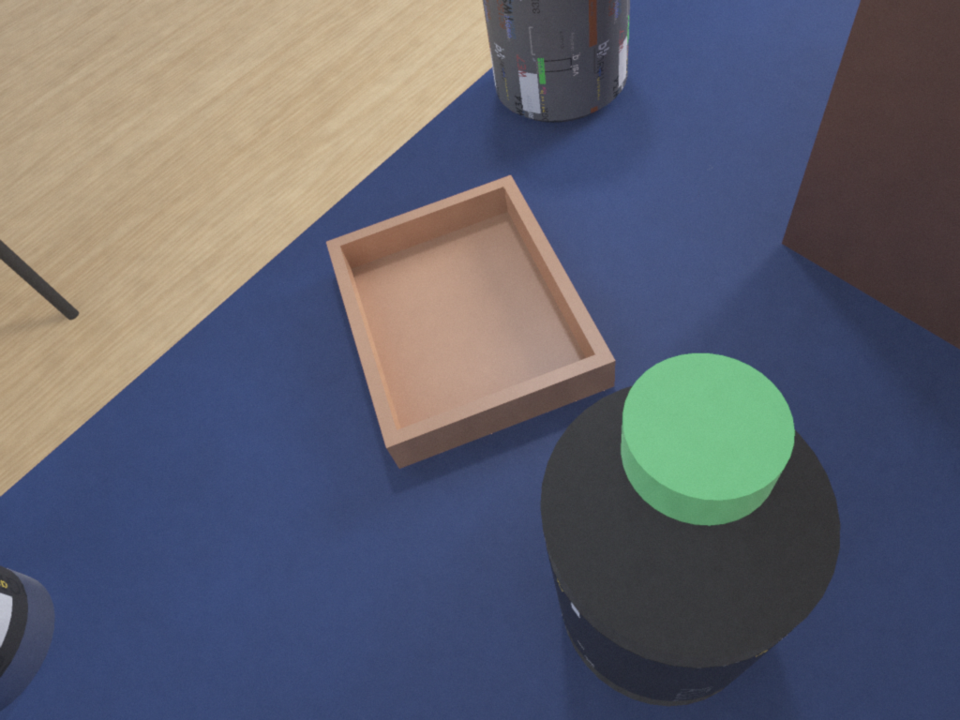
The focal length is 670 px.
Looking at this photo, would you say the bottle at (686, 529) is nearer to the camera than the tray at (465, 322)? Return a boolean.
true
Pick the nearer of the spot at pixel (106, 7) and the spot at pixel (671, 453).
the spot at pixel (671, 453)
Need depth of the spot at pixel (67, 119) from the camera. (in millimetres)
1990 mm
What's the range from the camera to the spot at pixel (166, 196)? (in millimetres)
1729 mm
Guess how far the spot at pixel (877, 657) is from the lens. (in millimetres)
217 mm
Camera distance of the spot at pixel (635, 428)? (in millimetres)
125 mm
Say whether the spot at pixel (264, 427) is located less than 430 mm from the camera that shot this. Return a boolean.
true
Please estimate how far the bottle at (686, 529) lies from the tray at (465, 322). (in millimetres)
192 mm
